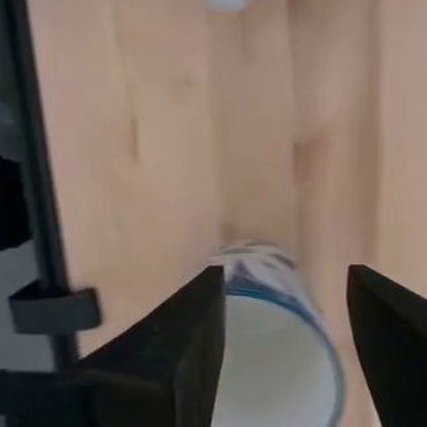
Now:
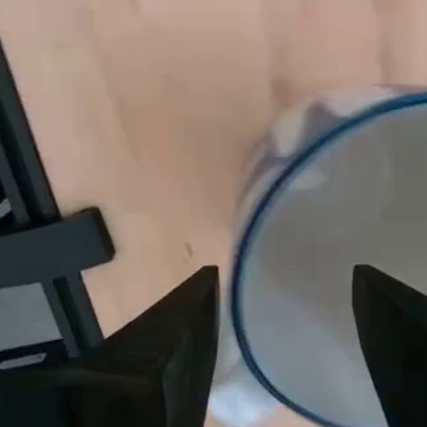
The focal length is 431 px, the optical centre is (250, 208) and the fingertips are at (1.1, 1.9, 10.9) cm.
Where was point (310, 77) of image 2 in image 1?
[248, 224]
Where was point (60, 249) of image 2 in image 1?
[65, 314]
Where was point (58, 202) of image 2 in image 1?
[69, 280]
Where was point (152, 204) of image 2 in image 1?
[131, 293]
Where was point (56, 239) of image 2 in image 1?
[64, 307]
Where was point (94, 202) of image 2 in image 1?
[93, 285]
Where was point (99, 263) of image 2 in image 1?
[90, 328]
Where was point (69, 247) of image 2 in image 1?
[71, 314]
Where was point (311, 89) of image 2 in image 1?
[248, 233]
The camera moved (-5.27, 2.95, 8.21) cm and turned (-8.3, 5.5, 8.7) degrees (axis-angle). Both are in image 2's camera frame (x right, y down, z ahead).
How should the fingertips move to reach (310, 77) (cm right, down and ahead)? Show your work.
Same point in image 1: (248, 224)
Lens distortion: small
Corrected for the turn = (248, 224) rotated by (8.3, -5.5, -8.7) degrees = (204, 165)
Shift in x = 204 - 310 = -106 px
Pixels from centre = 204 - 250 = -46 px
Depth = (focal length * move right - pixels from centre * move ahead) / shift = (431 * (-5.27) - (-46) * 8.21) / (-106) = (-2271.37 - (-377.66)) / (-106) = -1893.71 / (-106) = 17.9 cm
Right of the camera = (x - centre x) * depth / focal length = (310 - 250) * 17.9 / 431 = 2.5 cm
Down from the camera = (y - centre y) * depth / focal length = (77 - 208) * 17.9 / 431 = -5.4 cm
From the fingertips = (right, down, depth) - fingertips = (2.5, -5.4, 17.9) - (1.1, 1.9, 10.9) = (1.4, -7.3, 7.0) cm
Between the fingers? no
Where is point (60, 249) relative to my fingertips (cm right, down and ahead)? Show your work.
Same point in image 1: (65, 314)
Lens distortion: small
Corrected for the turn = (65, 314) rotated by (8.3, -5.5, -8.7) degrees = (34, 283)
Shift in y = 283 - 249 = 34 px
Pixels from centre = 283 - 208 = 75 px
Depth = (focal length * move down - pixels from centre * move ahead) / shift = (431 * 2.95 - 75 * 8.21) / 34 = (1271.45 - 615.75) / 34 = 655.7 / 34 = 19.3 cm
Right of the camera = (x - centre x) * depth / focal length = (60 - 250) * 19.3 / 431 = -8.5 cm
Down from the camera = (y - centre y) * depth / focal length = (249 - 208) * 19.3 / 431 = 1.8 cm
From the fingertips = (right, down, depth) - fingertips = (-8.5, 1.8, 19.3) - (1.1, 1.9, 10.9) = (-9.6, -0.1, 8.4) cm
Between the fingers? no
